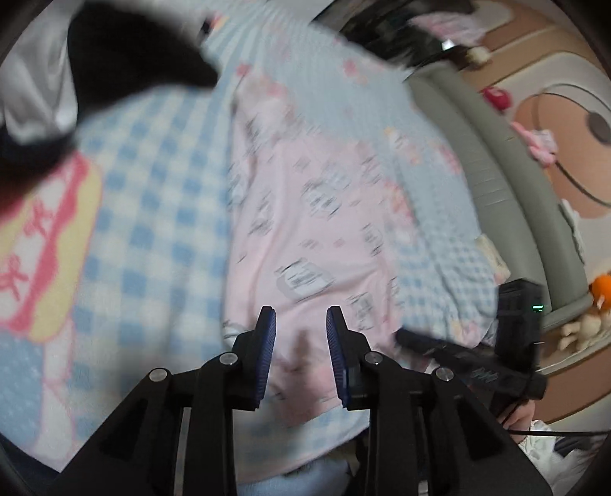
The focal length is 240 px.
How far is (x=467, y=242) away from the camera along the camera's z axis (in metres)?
0.487

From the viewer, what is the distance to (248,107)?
228 mm

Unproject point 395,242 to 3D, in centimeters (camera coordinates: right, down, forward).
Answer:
(13.3, -0.9, 33.2)

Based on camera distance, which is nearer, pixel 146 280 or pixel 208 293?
pixel 146 280

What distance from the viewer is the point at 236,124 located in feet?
0.665

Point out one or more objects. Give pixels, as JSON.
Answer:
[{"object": "dark garment", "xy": [129, 63]}]

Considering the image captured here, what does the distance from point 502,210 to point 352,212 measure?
82.5cm

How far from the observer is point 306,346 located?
158mm

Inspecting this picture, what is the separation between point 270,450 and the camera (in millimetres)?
116

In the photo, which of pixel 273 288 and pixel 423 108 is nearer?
pixel 273 288

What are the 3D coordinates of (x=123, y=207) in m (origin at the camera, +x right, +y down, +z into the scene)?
(-0.106, -0.024, 0.107)

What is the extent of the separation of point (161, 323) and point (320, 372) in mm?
112

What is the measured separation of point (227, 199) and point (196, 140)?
0.060m

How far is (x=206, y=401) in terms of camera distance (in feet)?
0.172

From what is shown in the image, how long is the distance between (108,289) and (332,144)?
0.326 metres

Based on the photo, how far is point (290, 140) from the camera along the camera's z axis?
0.833 ft

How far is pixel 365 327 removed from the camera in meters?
0.210

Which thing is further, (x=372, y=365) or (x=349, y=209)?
(x=349, y=209)
